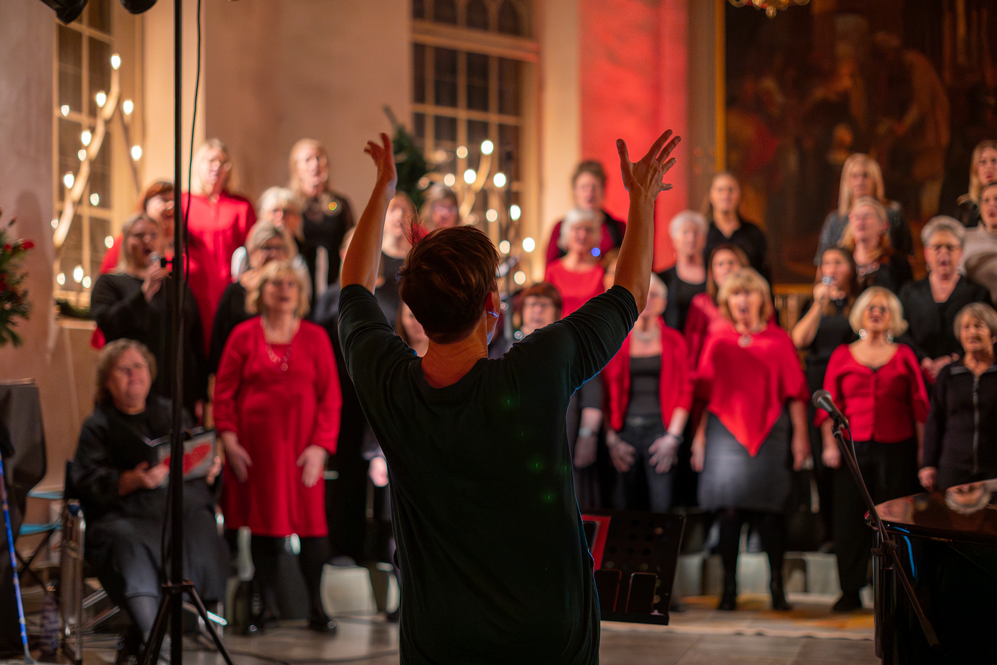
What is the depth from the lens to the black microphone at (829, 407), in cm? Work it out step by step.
Edges: (820, 389), (846, 429)
Real size parallel to the image plane: about 13.7 cm
Size in pixels = sqrt((846 - 820)^2 + (429 - 389)^2) = 48 px
Focal length: about 2030 px
Depth = focal length * real size / size in pixels = 2030 * 13.7 / 48 = 579.4 cm
